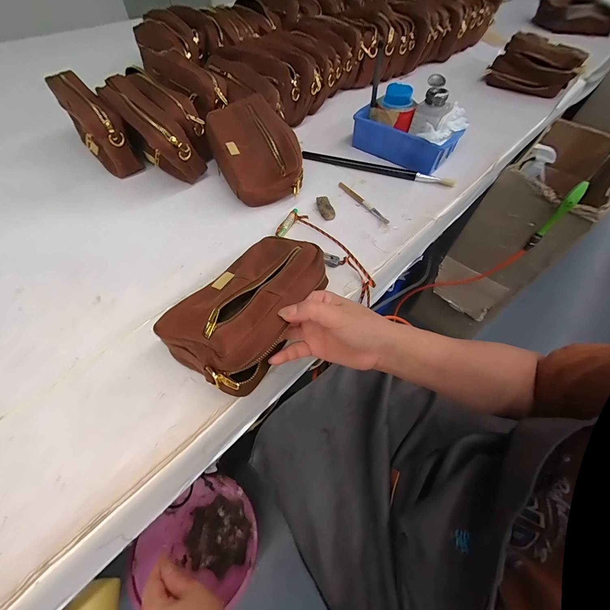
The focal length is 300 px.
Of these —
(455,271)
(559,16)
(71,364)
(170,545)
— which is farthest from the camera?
(559,16)

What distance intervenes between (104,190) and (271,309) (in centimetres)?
44.2

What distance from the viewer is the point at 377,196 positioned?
0.532 meters

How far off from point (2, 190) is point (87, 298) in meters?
0.348

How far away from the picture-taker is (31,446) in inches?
11.32

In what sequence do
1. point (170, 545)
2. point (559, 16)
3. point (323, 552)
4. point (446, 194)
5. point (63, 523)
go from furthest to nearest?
point (559, 16)
point (170, 545)
point (446, 194)
point (323, 552)
point (63, 523)

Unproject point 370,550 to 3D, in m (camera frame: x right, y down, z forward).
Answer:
(0.077, 0.292, 0.354)

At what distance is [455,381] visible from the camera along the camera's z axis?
0.326 meters

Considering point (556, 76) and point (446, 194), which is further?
point (556, 76)

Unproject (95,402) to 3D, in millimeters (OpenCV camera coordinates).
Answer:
(-222, 103, 316)

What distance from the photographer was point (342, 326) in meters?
0.276

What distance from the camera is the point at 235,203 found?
1.703 ft

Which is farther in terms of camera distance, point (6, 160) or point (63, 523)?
point (6, 160)

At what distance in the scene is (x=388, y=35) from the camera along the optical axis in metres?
0.821

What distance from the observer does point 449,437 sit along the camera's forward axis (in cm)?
45.2

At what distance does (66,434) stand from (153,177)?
1.461ft

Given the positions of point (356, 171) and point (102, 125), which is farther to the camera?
point (356, 171)

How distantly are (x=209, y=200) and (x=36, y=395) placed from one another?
0.365 meters

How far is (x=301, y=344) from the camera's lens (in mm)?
327

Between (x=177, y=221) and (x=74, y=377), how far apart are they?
0.912 feet

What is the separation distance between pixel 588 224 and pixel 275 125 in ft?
2.581

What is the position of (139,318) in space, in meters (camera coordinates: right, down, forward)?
(-0.210, 0.017, 0.379)

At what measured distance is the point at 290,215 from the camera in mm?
492
